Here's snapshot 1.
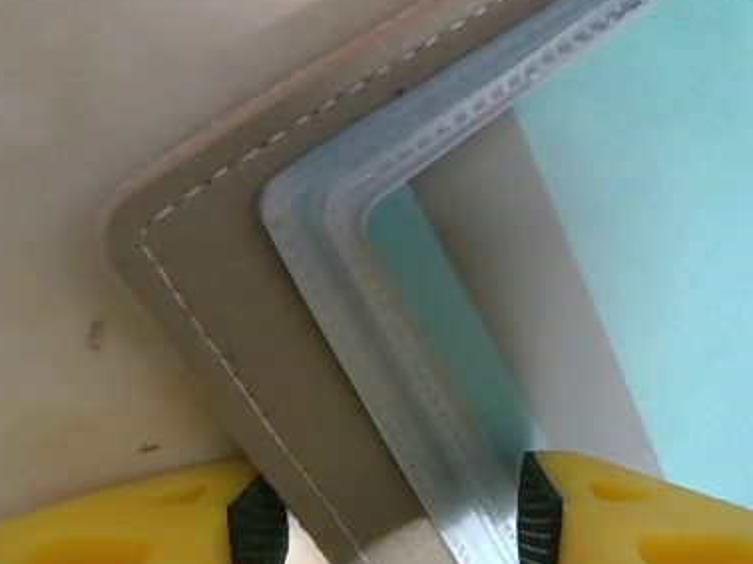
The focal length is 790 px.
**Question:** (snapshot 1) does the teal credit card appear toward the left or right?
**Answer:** right

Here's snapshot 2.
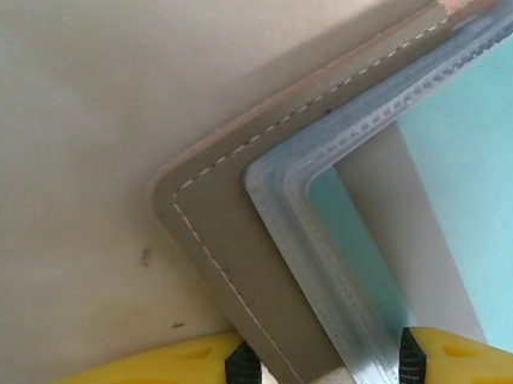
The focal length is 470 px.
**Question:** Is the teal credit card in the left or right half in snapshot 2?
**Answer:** right

